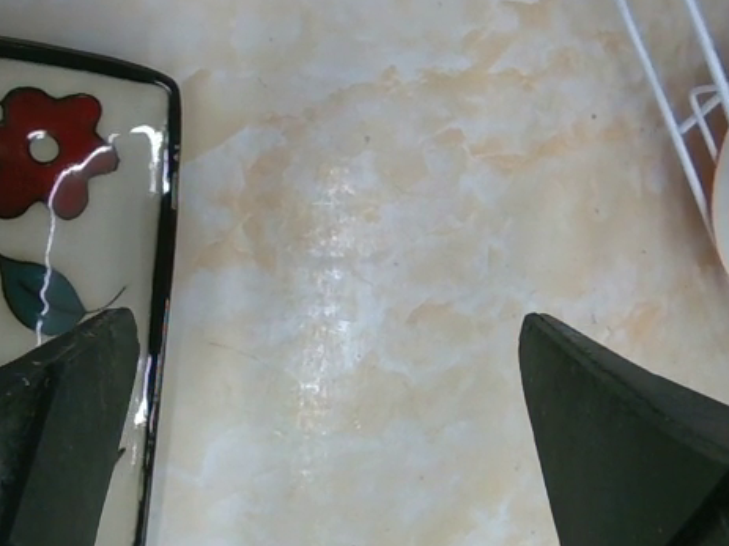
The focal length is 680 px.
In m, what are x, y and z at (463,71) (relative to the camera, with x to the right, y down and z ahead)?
(0.038, -0.079, 0.265)

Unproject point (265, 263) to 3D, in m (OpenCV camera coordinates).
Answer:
(-0.036, -0.004, 0.245)

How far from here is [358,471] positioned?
0.916ft

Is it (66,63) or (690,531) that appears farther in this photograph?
(66,63)

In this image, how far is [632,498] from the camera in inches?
3.85

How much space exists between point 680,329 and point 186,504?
9.69 inches

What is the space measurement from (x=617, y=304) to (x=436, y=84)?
0.454 ft

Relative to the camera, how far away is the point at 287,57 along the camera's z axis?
0.769 feet

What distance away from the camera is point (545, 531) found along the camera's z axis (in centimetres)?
33.0

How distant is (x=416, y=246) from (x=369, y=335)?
0.040 meters

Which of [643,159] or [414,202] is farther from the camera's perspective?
[643,159]

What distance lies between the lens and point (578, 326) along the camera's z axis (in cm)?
31.4

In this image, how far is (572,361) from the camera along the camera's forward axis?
0.120 metres

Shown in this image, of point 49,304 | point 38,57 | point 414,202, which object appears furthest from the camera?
point 414,202

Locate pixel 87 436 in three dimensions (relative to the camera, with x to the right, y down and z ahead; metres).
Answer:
(-0.049, 0.029, 0.119)

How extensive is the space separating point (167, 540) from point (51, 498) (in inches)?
6.35

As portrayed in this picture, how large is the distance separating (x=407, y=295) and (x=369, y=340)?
0.024 meters

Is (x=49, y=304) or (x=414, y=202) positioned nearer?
(x=49, y=304)

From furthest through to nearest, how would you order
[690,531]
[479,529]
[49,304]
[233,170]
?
1. [479,529]
2. [233,170]
3. [49,304]
4. [690,531]

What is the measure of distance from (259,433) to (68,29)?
6.14 inches

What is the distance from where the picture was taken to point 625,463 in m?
0.100

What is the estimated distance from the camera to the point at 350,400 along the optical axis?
272 millimetres

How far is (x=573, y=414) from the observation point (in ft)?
0.394
